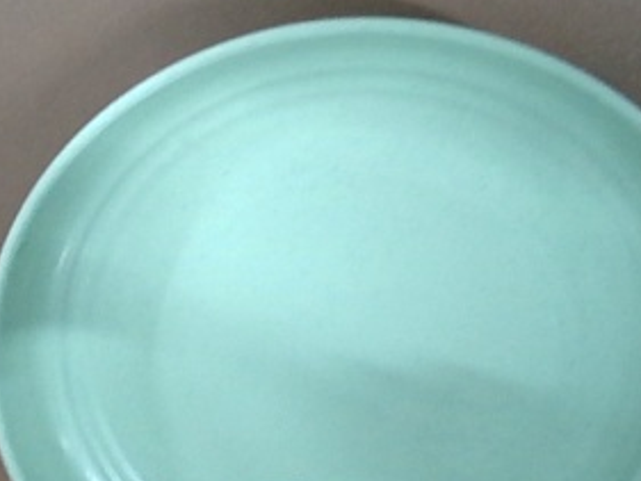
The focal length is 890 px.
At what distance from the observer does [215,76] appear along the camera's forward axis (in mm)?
204

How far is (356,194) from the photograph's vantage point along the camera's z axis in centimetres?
22.9

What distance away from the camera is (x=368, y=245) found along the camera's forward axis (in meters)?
0.234

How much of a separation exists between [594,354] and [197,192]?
11.6 centimetres

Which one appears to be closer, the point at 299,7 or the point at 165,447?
the point at 299,7

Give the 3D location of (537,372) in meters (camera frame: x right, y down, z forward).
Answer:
(0.060, 0.037, 0.245)

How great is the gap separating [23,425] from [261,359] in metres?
0.068

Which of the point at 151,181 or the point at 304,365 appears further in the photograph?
the point at 304,365

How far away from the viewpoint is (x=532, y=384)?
0.246m

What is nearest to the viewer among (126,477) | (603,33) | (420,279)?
(603,33)

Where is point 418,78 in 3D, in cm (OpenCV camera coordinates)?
(2.3, -3.8, 21.2)

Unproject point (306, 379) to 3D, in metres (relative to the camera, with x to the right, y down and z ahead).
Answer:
(-0.004, 0.040, 0.249)

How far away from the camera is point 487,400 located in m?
0.248

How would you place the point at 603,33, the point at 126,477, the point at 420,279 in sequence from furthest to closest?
1. the point at 126,477
2. the point at 420,279
3. the point at 603,33

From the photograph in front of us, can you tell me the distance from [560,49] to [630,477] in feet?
0.396

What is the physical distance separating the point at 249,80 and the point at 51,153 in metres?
0.061

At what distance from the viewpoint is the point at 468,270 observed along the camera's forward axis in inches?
9.25

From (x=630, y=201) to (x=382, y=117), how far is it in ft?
0.212

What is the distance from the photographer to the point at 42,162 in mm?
236

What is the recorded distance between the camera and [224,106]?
0.217 m

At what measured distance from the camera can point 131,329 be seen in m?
0.245

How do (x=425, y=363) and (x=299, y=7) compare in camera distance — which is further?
(x=425, y=363)

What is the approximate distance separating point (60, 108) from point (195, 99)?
0.042 metres
